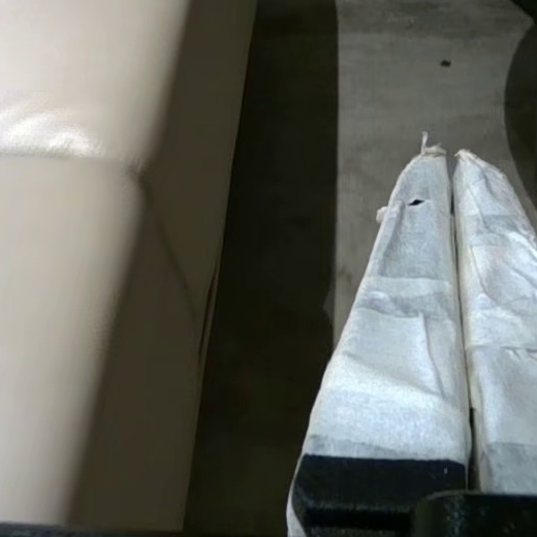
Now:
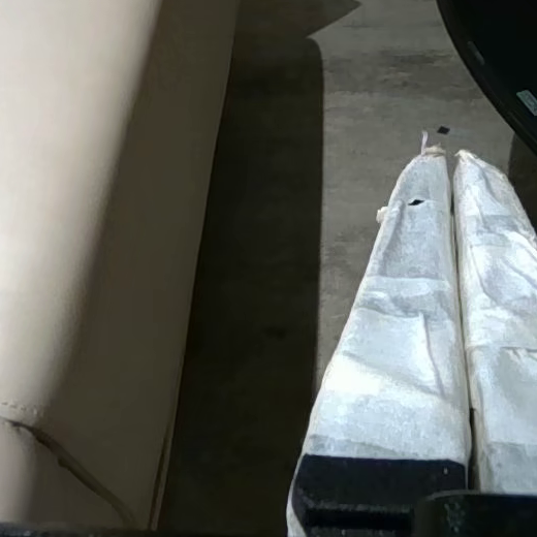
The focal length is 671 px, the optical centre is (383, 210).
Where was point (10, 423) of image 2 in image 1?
[126, 168]
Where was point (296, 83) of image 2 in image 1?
[313, 24]
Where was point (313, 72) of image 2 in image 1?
[328, 16]
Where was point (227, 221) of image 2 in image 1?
[254, 136]
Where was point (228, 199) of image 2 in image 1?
[254, 119]
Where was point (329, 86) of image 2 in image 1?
[343, 27]
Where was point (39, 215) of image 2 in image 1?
[135, 40]
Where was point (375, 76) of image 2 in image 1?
[384, 19]
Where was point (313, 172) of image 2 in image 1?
[329, 97]
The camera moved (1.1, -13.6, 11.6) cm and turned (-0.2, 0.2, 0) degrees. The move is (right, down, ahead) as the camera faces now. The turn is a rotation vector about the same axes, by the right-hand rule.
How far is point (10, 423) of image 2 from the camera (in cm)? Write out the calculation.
Same point in image 1: (126, 168)
Lens distortion: small
Without the rotation = (126, 168) rotated by (0.2, -0.2, 0) degrees = (123, 166)
Shift in y = 166 - 423 = -257 px
Pixels from centre = 166 - 210 = -44 px
Depth = (focal length * move down - pixels from centre * move ahead) / shift = (671 * (-13.6) - (-44) * 11.6) / (-257) = (-9125.6 - (-510.4)) / (-257) = -8615.2 / (-257) = 33.5 cm
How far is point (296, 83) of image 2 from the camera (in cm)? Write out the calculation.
Same point in image 1: (313, 24)
Lens distortion: small
Without the rotation = (313, 24) rotated by (0.2, -0.2, 0) degrees = (311, 21)
Shift in y = 21 - 83 = -62 px
Pixels from centre = 21 - 210 = -189 px
Depth = (focal length * move down - pixels from centre * move ahead) / shift = (671 * (-13.6) - (-189) * 11.6) / (-62) = (-9125.6 - (-2192.4)) / (-62) = -6933.2 / (-62) = 111.8 cm
